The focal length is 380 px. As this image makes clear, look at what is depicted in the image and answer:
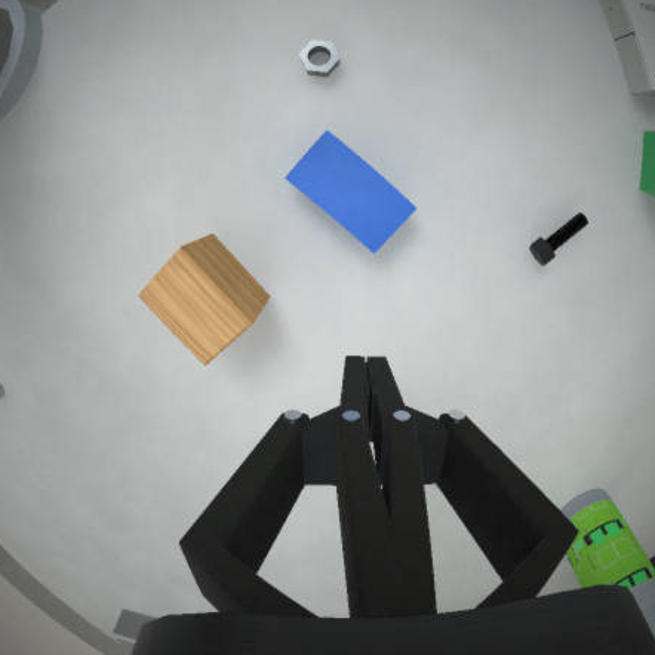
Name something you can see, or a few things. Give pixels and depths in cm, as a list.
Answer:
- nut [316, 49]: 14.1 cm
- bottle [617, 560]: 17.1 cm
- block [350, 191]: 15.2 cm
- bolt [557, 237]: 16.3 cm

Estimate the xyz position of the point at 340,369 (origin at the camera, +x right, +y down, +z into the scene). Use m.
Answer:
(0.007, 0.023, 0.204)

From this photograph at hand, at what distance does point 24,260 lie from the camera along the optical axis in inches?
7.31

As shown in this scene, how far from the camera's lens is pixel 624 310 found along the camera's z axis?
18.3cm

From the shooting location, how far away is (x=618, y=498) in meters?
0.242

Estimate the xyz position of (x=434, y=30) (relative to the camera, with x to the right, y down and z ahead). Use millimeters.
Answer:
(52, -144, 138)

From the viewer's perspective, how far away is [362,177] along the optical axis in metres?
0.150

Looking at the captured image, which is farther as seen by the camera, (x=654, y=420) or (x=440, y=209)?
(x=654, y=420)

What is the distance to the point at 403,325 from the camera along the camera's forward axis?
7.61 inches

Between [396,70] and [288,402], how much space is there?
7.30 inches

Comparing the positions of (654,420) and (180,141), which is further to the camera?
(654,420)

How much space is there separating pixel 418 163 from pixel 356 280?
0.066 m

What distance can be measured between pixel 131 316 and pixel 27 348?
0.340ft

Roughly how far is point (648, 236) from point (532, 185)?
0.297 ft

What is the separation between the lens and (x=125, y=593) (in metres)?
0.329

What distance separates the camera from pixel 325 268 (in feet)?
0.605

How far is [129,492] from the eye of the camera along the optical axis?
252 mm
